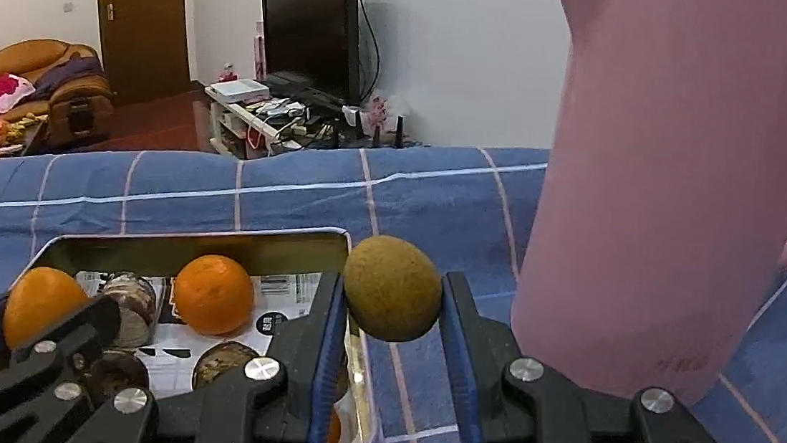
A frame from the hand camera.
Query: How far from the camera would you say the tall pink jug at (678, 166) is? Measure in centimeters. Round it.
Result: Around 13 cm.
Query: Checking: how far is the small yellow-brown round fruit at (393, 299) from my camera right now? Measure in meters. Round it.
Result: Around 0.11 m.
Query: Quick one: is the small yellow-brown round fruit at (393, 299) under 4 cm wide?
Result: Yes.
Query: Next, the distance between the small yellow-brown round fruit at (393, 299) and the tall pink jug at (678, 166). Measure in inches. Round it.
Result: Around 4 in.
